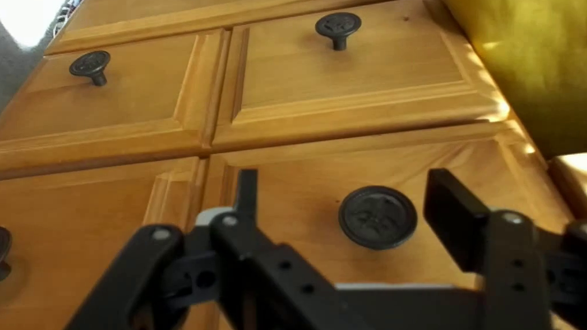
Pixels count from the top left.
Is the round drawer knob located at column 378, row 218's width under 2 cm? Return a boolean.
false

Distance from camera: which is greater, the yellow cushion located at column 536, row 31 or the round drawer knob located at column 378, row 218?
the yellow cushion

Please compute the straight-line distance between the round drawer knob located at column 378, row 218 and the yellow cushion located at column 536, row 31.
approximately 18.2 cm

